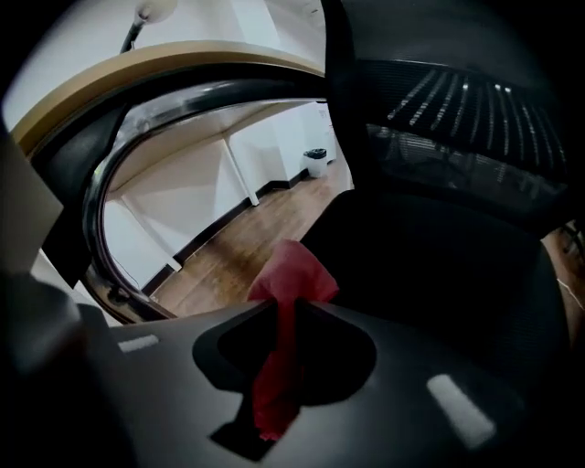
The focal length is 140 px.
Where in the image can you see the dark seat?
[439, 266]

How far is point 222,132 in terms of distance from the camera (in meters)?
0.904

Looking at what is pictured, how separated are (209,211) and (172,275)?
616mm

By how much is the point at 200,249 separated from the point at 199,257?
9.5cm

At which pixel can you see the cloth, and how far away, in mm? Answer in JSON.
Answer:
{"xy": [290, 275], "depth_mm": 112}

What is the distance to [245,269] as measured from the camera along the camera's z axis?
2.546 feet

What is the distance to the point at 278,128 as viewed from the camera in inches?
43.31

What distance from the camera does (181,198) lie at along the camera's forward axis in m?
0.869

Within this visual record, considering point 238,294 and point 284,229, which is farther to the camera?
point 284,229

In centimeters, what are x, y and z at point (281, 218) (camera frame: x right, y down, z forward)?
(-6.9, -9.9, 107.5)

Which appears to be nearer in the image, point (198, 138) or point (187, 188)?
point (198, 138)

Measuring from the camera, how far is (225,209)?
3.862 ft

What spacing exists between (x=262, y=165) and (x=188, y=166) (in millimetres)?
738

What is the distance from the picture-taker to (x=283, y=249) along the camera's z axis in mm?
129

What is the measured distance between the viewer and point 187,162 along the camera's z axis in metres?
0.825

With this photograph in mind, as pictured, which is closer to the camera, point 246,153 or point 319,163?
point 246,153

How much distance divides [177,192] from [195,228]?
31.5cm

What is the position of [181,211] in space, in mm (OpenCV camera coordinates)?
(-825, -145, 891)

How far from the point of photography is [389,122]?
0.446ft
